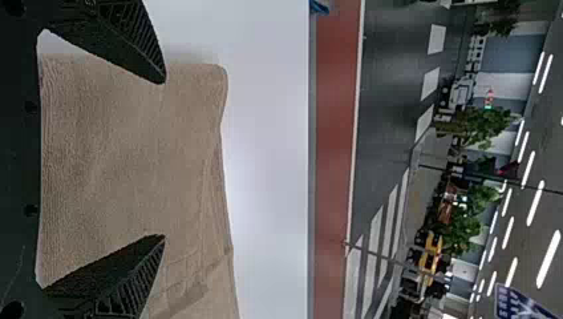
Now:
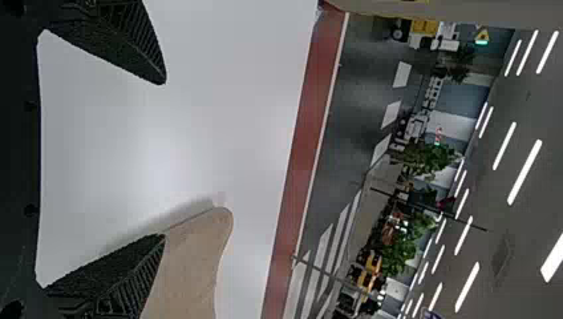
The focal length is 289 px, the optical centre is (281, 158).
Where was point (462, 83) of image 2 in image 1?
[510, 36]
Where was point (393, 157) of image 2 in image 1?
[439, 129]
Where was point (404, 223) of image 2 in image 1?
[462, 199]
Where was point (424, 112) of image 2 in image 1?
[468, 76]
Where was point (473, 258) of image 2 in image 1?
[551, 227]
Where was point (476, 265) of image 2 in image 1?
[555, 234]
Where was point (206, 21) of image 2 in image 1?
out of view
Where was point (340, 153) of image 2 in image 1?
[379, 132]
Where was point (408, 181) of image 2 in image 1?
[460, 153]
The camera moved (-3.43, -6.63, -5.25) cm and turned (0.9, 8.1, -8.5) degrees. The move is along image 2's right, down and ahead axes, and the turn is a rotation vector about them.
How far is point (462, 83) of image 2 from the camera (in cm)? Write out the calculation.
In image 1: (510, 36)
Lens distortion: small
Corrected for the turn = (510, 36) rotated by (-0.9, -8.1, 8.5) degrees = (462, 81)
Disparity in y = 81 − 83 = -2 px, too small to triangulate
Depth ≈ 1207.3 cm
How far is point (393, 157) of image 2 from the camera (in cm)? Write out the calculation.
In image 1: (439, 129)
Lens distortion: small
Corrected for the turn = (439, 129) rotated by (-0.9, -8.1, 8.5) degrees = (391, 154)
Disparity in y = 154 − 157 = -3 px, too small to triangulate
Depth ≈ 826.9 cm
